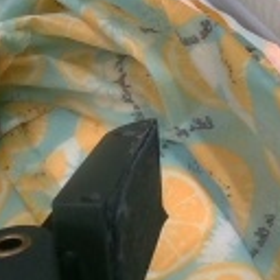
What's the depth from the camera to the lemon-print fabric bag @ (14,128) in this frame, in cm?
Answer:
26.9
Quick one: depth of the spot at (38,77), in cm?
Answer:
26.0
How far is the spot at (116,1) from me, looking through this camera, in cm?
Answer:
21.5
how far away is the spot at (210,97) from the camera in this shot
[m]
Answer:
0.205
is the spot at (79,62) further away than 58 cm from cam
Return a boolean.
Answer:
false
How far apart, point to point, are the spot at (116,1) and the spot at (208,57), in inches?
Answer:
2.5
